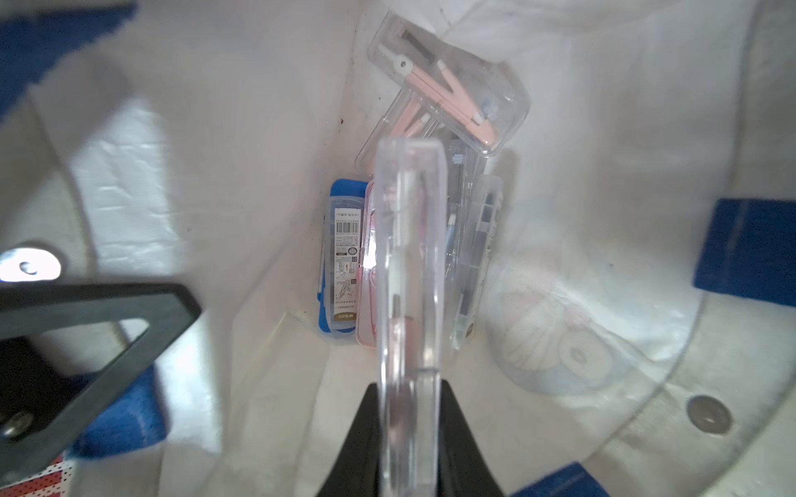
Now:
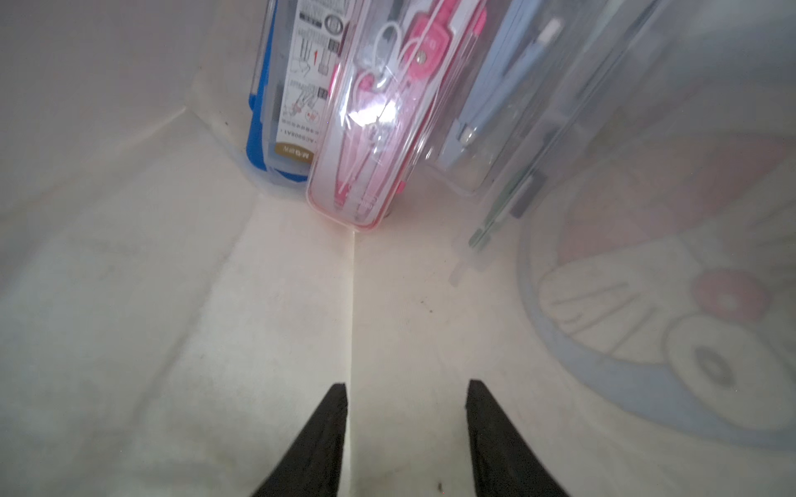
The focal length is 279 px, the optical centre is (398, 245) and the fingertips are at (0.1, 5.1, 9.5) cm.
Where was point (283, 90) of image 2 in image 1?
[334, 287]
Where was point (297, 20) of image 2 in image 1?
[335, 256]
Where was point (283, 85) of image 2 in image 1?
[333, 285]
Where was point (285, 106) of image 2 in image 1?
[336, 295]
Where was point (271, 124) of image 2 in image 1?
[330, 306]
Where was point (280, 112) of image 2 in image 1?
[334, 298]
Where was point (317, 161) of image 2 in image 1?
[359, 316]
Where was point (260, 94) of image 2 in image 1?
[322, 292]
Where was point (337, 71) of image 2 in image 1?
[359, 268]
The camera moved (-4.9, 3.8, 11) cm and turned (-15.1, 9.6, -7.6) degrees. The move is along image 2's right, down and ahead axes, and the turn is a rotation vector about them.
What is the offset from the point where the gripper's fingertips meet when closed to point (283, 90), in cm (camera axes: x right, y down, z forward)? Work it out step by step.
In image 1: (334, 287)
Lens distortion: small, but non-square pixels can throw off triangulation
Depth ≈ 14.8 cm
Right of the camera ≈ -6.1 cm
Down from the camera ≈ -7.7 cm
Offset = (right, down, depth) − fingertips = (-6.1, -7.7, 14.8) − (0.1, 5.1, 9.5) = (-6.2, -12.8, 5.3) cm
Between the fingers? no
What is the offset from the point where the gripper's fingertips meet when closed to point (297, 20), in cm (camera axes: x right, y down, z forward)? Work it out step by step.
In image 1: (335, 256)
Lens distortion: small, but non-square pixels can throw off triangulation
Depth ≈ 13.3 cm
Right of the camera ≈ -4.8 cm
Down from the camera ≈ -10.1 cm
Offset = (right, down, depth) − fingertips = (-4.8, -10.1, 13.3) − (0.1, 5.1, 9.5) = (-4.9, -15.2, 3.8) cm
Between the fingers? no
